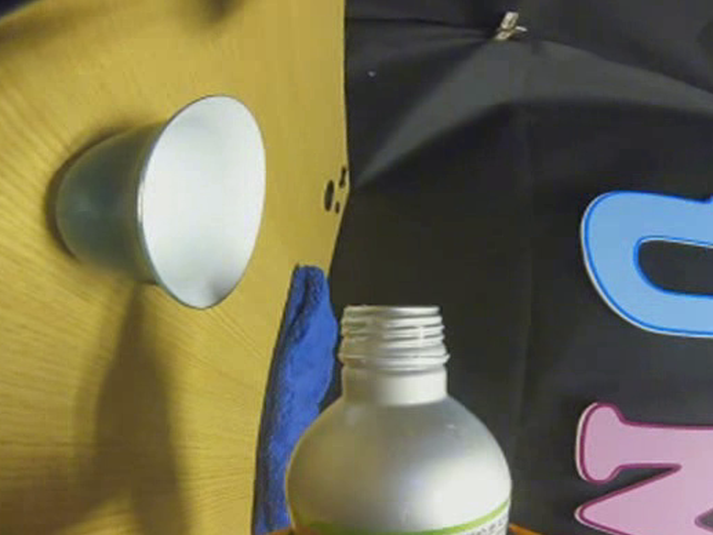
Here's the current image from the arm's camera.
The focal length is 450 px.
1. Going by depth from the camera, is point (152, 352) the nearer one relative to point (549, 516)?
Yes
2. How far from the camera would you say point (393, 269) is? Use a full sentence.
The estimated depth of point (393, 269) from the camera is 20.6 inches.
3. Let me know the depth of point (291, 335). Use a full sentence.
The distance from the camera to point (291, 335) comes out to 16.4 inches.
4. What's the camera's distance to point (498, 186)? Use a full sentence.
In this image, the depth of point (498, 186) is roughly 19.4 inches.
